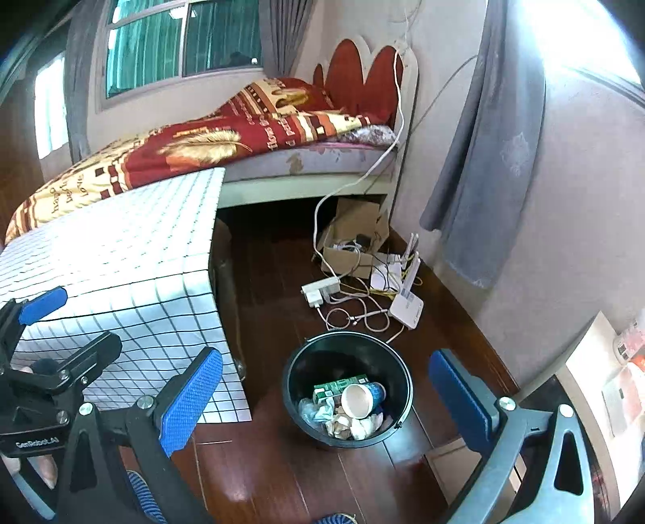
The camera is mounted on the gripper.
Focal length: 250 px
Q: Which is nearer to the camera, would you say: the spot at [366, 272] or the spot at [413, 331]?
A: spot at [413, 331]
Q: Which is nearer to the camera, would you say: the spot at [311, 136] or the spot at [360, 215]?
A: spot at [311, 136]
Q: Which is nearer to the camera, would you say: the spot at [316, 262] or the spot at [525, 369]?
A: spot at [525, 369]
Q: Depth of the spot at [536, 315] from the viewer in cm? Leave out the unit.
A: 49.8
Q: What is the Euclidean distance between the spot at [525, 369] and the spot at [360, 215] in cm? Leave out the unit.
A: 91.2
